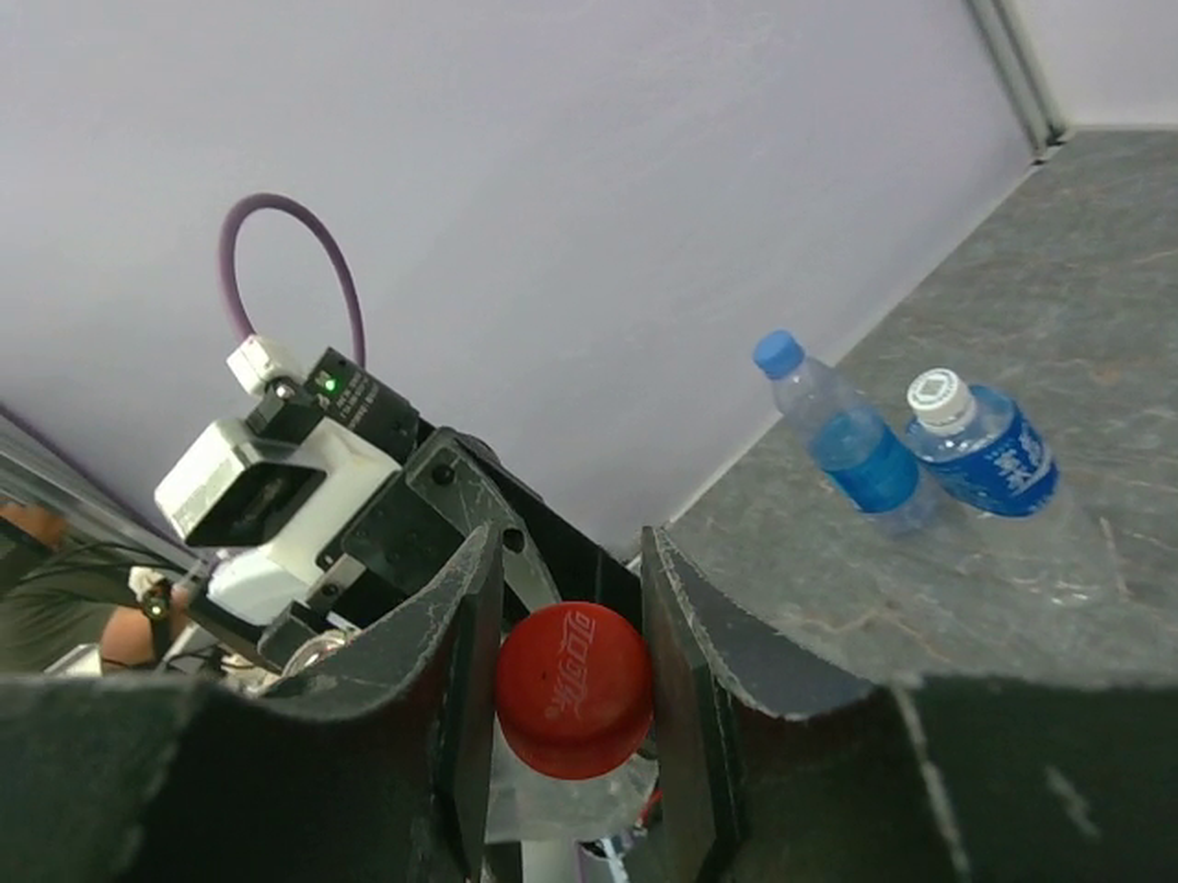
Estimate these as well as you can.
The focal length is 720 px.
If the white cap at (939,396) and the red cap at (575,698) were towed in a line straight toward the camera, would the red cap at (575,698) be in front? yes
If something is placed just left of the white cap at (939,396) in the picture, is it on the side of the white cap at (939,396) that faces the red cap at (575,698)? yes
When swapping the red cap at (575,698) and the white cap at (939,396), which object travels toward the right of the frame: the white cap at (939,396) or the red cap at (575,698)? the red cap
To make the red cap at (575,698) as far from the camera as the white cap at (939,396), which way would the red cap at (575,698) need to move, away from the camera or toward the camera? away from the camera
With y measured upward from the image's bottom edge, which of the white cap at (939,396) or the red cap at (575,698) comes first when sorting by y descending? the white cap
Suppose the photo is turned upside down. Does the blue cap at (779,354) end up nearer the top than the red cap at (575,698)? no
